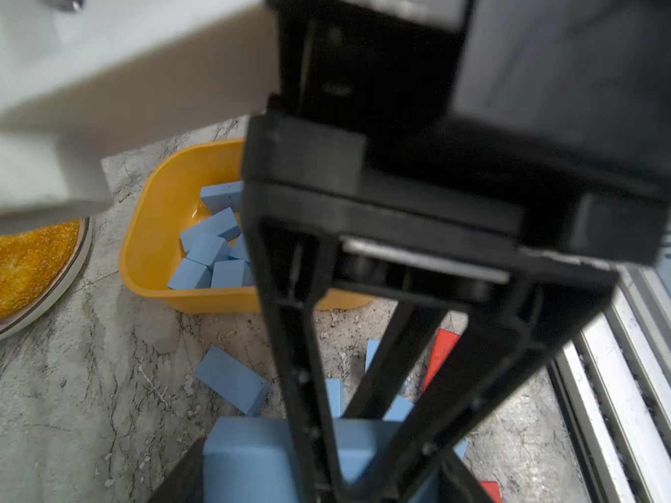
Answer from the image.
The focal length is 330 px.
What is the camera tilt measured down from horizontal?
58°
